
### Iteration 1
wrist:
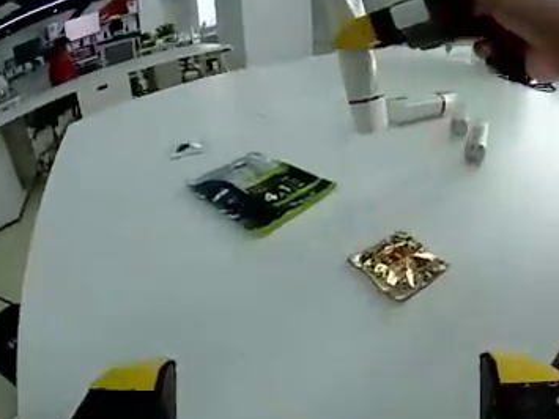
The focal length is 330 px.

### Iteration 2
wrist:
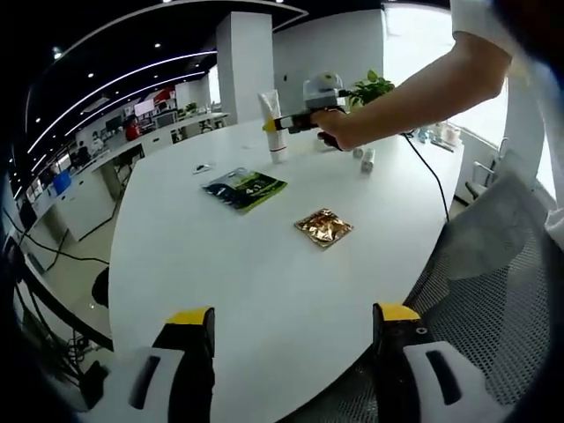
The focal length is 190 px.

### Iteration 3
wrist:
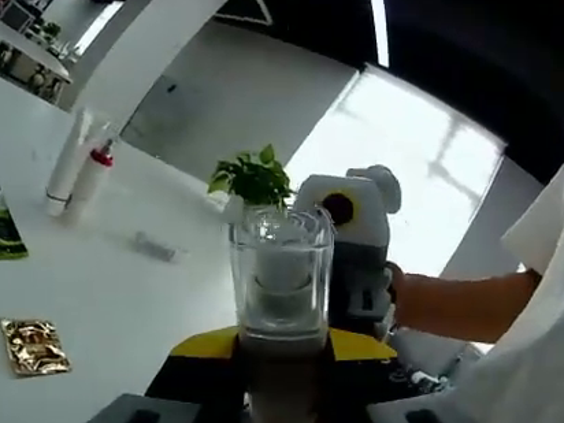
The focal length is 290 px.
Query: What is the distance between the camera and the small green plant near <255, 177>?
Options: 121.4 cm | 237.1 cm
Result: 121.4 cm
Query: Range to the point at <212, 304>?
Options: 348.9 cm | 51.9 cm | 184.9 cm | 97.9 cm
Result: 51.9 cm
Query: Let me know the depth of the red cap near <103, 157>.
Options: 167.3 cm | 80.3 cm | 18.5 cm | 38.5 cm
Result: 38.5 cm
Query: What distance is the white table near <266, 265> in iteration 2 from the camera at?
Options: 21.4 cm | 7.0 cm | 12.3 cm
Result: 21.4 cm
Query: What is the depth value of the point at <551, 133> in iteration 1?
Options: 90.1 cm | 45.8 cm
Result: 45.8 cm
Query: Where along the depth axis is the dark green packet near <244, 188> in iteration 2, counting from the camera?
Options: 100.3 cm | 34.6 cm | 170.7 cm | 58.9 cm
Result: 34.6 cm
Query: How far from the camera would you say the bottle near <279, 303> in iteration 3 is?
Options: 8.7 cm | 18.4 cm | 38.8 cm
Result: 8.7 cm
